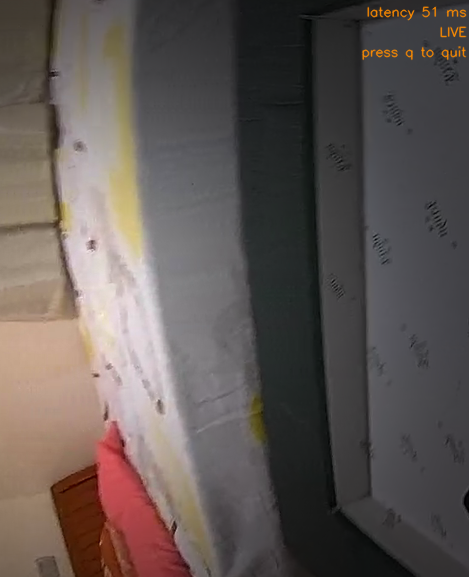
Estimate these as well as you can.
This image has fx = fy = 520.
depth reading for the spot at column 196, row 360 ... 22.4 inches
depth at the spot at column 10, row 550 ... 74.3 inches
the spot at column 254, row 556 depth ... 28.2 inches
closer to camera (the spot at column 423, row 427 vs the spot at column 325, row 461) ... the spot at column 423, row 427
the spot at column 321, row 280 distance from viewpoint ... 11.3 inches
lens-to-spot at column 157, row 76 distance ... 17.5 inches
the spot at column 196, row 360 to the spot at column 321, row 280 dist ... 12.1 inches
